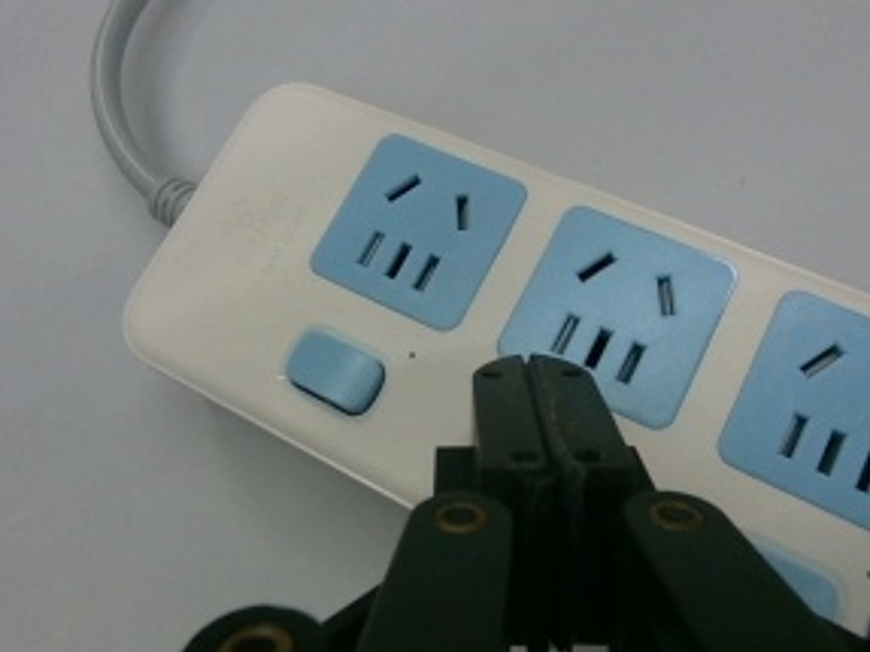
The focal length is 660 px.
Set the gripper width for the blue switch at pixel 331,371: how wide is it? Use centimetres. 1.2 cm
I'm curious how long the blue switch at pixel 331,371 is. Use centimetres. 1.8 cm
